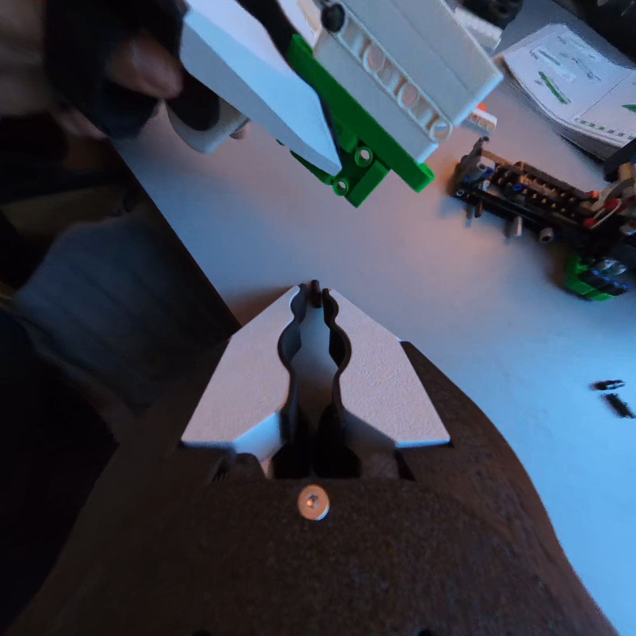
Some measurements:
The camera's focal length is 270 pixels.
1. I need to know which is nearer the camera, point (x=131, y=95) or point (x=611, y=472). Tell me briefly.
Comparing point (x=131, y=95) with point (x=611, y=472), the nearer to the camera is point (x=131, y=95).
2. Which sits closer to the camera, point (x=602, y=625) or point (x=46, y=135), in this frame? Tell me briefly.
In the depth comparison of point (x=602, y=625) and point (x=46, y=135), the closer one is point (x=602, y=625).
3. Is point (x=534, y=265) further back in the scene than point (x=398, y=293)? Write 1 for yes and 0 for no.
1
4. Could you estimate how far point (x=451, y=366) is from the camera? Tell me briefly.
The distance from the camera to point (x=451, y=366) is 15.7 cm.
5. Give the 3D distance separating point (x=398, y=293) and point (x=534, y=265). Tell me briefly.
The distance separating point (x=398, y=293) and point (x=534, y=265) is roughly 11.4 cm.
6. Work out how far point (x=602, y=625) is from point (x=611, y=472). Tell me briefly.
The distance of point (x=602, y=625) from point (x=611, y=472) is about 17.5 cm.
